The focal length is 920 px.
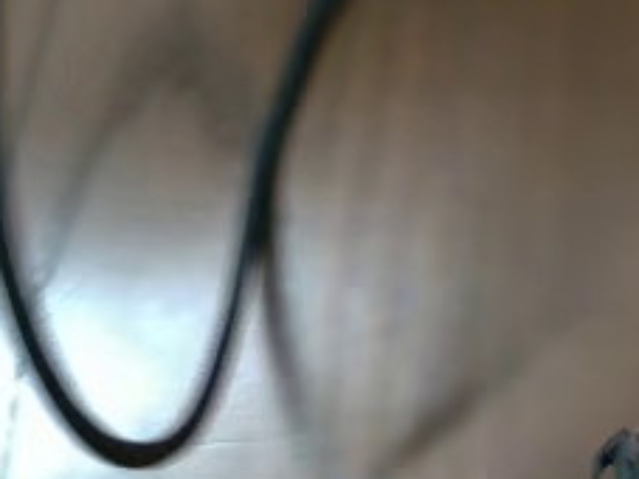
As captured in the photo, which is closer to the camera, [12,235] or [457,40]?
[457,40]

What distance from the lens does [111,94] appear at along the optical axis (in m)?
0.214

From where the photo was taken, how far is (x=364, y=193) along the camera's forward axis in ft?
0.644

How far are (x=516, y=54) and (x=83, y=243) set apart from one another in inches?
4.01

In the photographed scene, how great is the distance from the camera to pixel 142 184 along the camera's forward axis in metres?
0.209

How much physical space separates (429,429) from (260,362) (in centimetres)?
3.7

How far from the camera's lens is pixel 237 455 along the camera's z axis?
196 mm

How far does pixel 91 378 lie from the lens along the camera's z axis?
0.676 ft

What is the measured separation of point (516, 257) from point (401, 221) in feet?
0.075

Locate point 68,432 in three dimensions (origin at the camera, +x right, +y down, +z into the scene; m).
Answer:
(-0.058, 0.045, 0.206)

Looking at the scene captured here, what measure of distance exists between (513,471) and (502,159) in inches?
2.36

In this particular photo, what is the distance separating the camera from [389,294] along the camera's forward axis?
0.192 meters

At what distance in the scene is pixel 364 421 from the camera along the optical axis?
0.625 ft

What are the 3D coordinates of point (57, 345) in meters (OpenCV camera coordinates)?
(-0.062, 0.025, 0.209)

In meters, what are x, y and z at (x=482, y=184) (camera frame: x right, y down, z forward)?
(0.031, -0.011, 0.191)

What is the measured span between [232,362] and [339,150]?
0.166 feet

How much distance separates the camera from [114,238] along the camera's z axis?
0.685ft

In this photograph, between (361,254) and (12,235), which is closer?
(361,254)

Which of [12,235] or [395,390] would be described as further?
[12,235]

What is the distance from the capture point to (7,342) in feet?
0.696

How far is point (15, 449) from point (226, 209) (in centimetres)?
7.7
